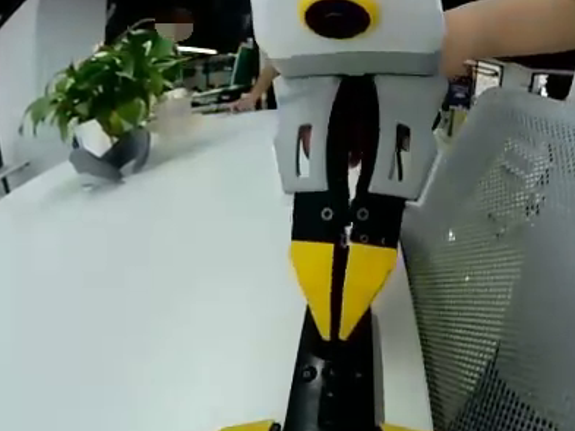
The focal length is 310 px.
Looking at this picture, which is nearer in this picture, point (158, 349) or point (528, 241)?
point (528, 241)

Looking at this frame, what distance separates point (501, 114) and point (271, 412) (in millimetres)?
262

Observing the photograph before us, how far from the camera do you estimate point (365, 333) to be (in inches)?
5.87

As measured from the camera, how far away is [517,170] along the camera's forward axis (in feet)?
0.540

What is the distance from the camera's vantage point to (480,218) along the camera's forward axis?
184 mm

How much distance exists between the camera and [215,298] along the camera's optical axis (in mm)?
206

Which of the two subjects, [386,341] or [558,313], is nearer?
[558,313]

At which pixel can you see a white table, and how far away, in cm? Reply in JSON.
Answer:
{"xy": [111, 319], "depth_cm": 19.1}

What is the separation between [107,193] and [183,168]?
0.473 feet

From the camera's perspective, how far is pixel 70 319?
0.191 metres

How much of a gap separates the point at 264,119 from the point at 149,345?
3.422 feet

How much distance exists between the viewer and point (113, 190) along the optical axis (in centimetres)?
47.6

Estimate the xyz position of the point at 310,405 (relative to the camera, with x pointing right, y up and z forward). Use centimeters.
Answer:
(0.9, -8.5, 12.0)

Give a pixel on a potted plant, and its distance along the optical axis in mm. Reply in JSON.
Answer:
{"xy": [113, 92], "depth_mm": 504}

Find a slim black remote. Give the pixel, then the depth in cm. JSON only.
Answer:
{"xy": [331, 401], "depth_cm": 12.0}

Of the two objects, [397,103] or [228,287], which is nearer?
[397,103]

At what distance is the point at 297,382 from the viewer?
0.132m

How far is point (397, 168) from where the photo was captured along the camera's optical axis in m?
0.134

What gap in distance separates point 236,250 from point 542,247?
22.8cm

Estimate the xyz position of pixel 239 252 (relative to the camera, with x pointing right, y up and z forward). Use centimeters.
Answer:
(-4.1, -3.0, 26.1)
